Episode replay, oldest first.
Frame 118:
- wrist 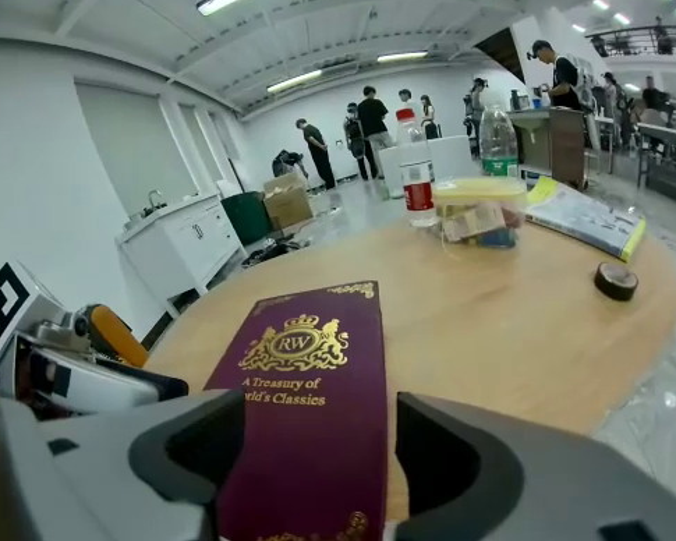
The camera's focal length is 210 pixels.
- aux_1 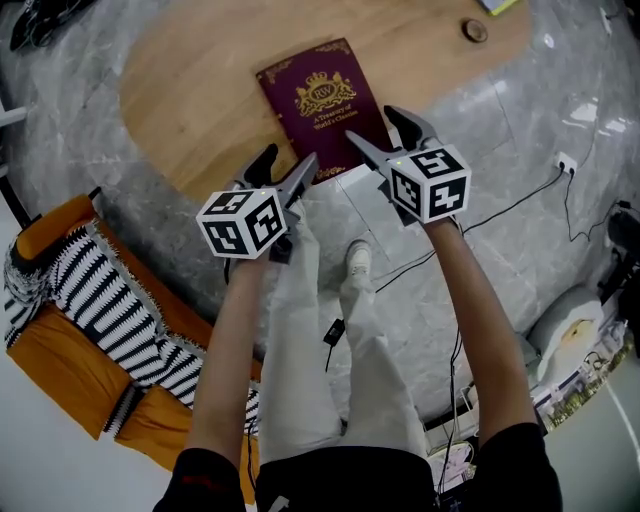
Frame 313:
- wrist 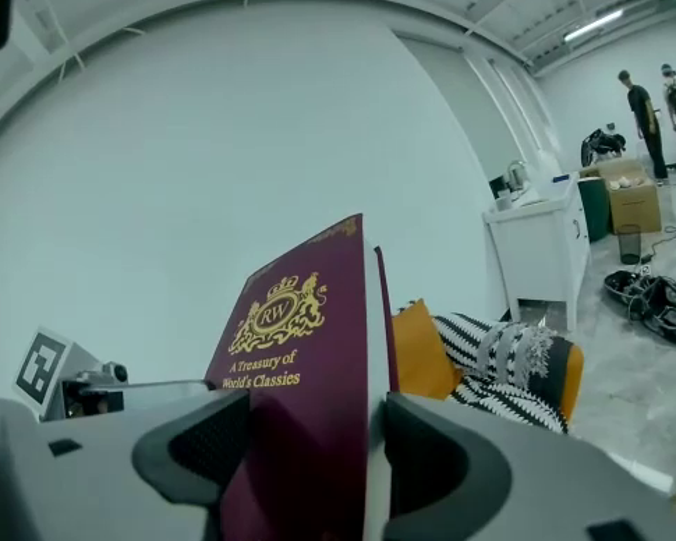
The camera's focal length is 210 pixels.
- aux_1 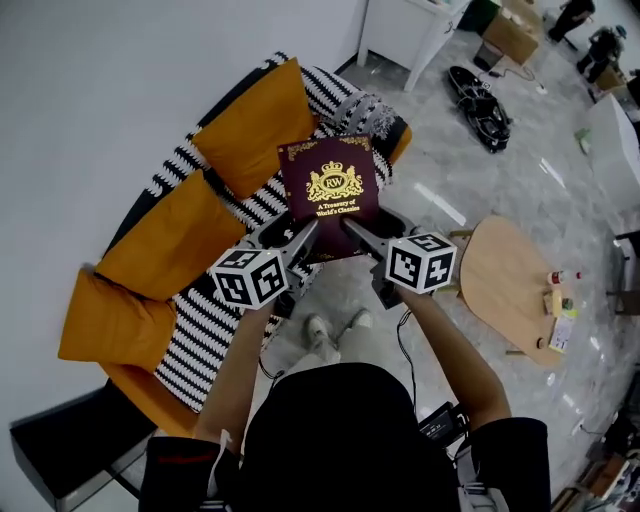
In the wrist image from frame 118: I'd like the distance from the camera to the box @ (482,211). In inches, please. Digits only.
10.4
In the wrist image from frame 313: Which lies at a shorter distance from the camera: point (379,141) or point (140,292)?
point (140,292)
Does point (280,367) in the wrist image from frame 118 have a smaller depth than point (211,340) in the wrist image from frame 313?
Yes
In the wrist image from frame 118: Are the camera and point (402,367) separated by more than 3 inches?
Yes
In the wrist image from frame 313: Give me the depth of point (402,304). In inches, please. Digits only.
37.8
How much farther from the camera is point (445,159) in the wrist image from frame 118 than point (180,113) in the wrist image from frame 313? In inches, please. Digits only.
57.6
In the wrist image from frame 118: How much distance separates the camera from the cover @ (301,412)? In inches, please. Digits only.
4.3
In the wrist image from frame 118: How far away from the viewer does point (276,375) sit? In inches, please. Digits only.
5.5
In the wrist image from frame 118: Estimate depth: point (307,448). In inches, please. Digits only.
3.5
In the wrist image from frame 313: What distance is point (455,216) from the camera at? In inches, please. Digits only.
43.8
